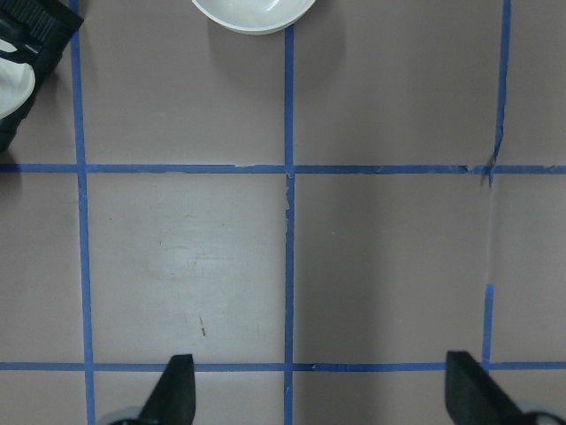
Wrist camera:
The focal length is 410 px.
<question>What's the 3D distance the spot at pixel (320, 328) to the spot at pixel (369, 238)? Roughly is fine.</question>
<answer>12 cm.</answer>
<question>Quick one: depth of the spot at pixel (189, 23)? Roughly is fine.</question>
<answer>46 cm.</answer>
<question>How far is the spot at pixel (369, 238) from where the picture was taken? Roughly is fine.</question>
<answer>48 cm.</answer>
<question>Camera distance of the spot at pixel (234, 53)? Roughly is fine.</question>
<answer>46 cm.</answer>
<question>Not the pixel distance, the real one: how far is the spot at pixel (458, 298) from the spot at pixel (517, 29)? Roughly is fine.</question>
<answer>32 cm.</answer>
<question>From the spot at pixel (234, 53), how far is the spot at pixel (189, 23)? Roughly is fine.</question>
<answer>6 cm.</answer>
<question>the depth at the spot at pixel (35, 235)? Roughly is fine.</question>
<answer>48 cm.</answer>
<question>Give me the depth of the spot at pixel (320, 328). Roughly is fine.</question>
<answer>49 cm.</answer>
